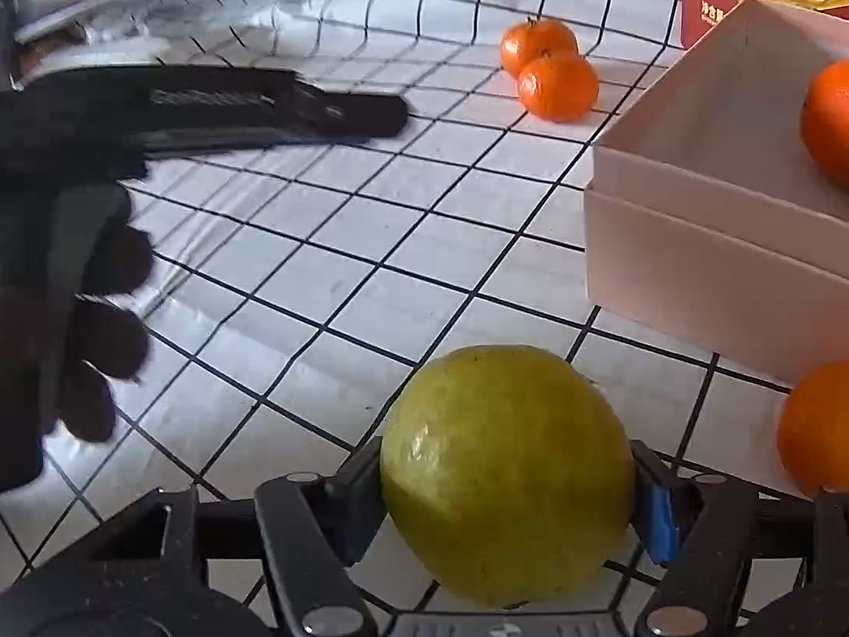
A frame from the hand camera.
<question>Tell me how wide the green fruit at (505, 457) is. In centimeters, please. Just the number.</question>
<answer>4.8</answer>
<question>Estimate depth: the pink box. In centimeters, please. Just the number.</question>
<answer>16.1</answer>
